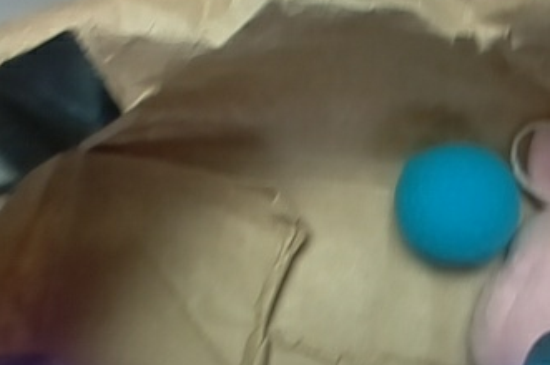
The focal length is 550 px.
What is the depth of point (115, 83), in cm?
12.5
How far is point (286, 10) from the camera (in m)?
0.120
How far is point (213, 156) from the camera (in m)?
0.212
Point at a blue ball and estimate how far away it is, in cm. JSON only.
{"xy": [459, 203], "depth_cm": 16.9}
